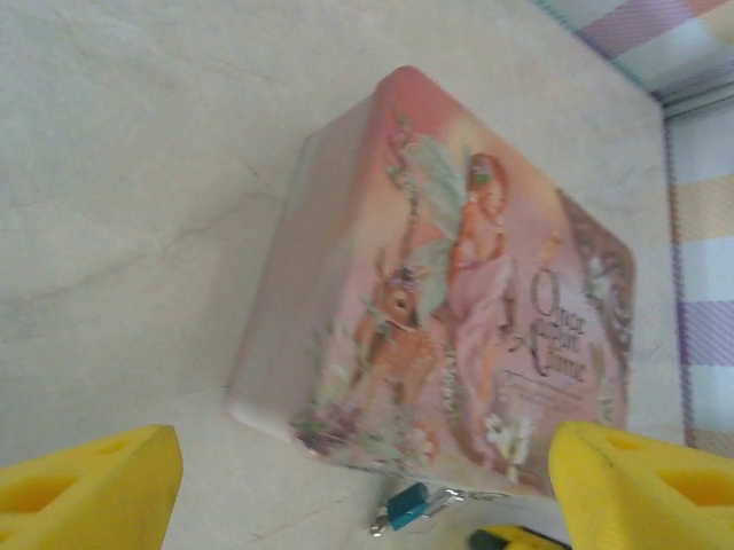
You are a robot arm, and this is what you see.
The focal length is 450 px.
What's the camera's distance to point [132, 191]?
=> 8.3 inches.
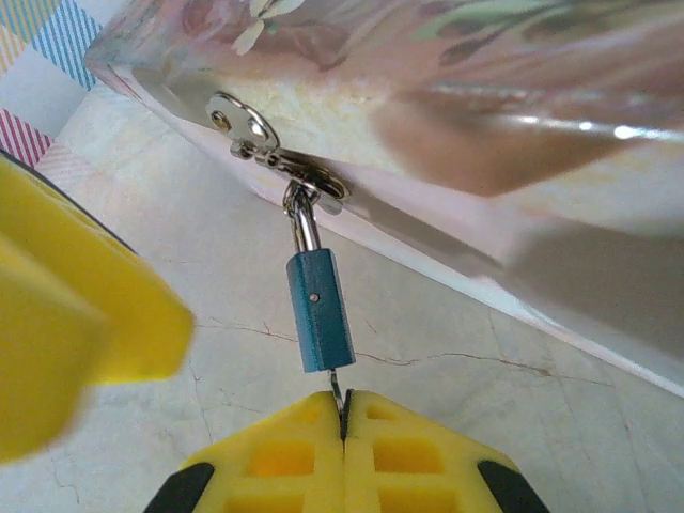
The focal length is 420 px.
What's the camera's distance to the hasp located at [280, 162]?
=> 3.4 inches.
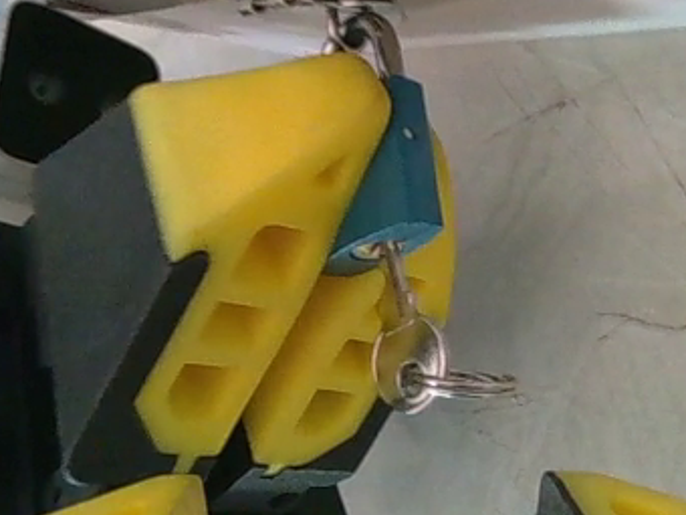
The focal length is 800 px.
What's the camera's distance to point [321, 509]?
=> 6.6 inches.
